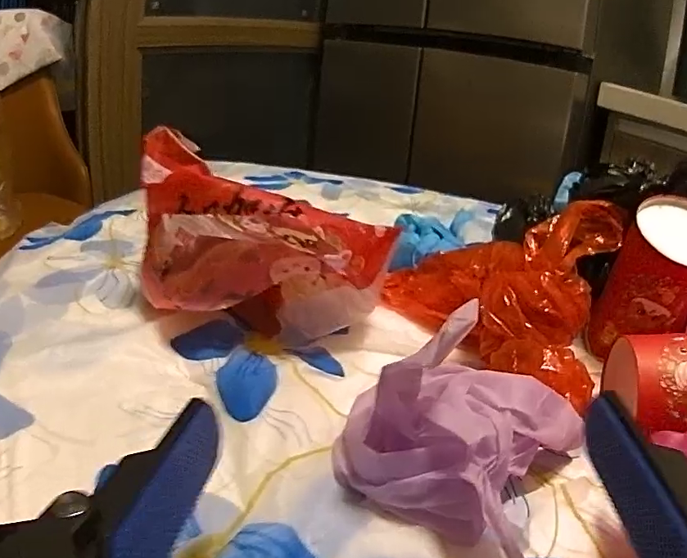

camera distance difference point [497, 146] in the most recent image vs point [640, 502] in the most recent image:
85.1 cm.
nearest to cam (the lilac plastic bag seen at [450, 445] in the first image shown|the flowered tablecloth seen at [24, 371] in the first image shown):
The lilac plastic bag.
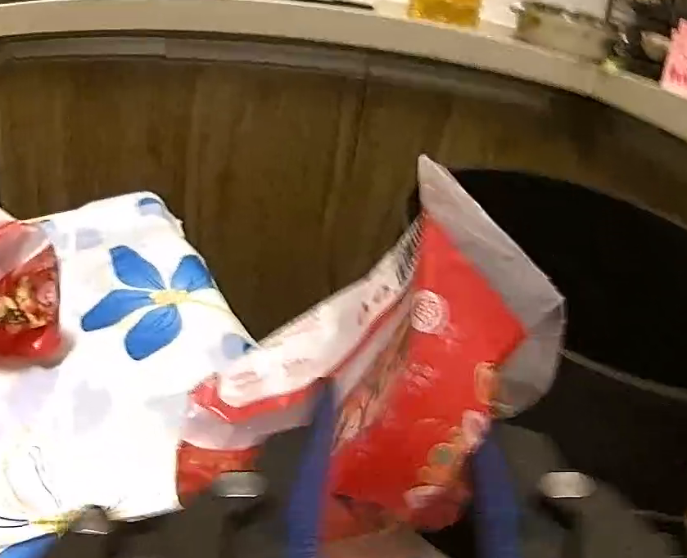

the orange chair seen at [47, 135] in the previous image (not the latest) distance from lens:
96.9 cm.
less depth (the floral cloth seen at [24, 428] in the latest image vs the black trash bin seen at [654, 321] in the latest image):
The floral cloth.
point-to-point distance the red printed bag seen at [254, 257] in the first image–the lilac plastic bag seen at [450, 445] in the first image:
12.3 cm.
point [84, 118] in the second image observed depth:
65.9 cm.
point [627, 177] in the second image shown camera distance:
59.8 cm.
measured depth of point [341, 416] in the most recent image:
10.7 cm.
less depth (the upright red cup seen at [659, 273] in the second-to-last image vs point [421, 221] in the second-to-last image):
The upright red cup seen at [659, 273] in the second-to-last image.
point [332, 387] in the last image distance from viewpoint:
11.4 cm.
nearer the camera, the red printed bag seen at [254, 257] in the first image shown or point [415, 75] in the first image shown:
The red printed bag seen at [254, 257] in the first image shown.
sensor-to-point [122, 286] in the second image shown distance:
28.0 cm.
